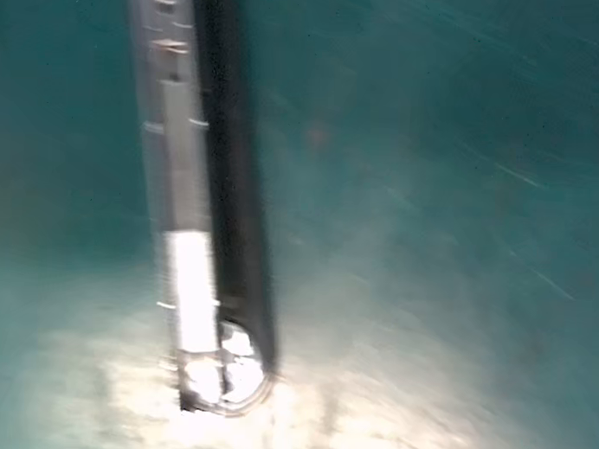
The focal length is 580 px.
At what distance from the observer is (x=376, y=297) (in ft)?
0.680

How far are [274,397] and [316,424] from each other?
0.018m

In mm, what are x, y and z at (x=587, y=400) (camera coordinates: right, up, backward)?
(101, -57, -199)

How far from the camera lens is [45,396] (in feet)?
0.774

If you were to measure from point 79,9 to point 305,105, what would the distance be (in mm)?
89

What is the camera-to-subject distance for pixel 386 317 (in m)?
0.208

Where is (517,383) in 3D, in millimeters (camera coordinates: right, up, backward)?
(77, -52, -202)

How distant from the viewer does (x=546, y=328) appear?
19.8 centimetres

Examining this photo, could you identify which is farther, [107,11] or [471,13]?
[107,11]

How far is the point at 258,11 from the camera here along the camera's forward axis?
201 millimetres

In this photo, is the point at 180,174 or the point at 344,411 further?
the point at 344,411

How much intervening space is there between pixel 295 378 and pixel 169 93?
0.104 m

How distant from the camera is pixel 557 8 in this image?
18.3 cm

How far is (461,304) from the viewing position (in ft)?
0.663

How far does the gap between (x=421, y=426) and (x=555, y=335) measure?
56mm

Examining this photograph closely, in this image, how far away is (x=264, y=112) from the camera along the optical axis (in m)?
0.206

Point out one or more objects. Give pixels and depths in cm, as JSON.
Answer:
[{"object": "black stapler", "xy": [185, 124], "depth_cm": 19.0}]
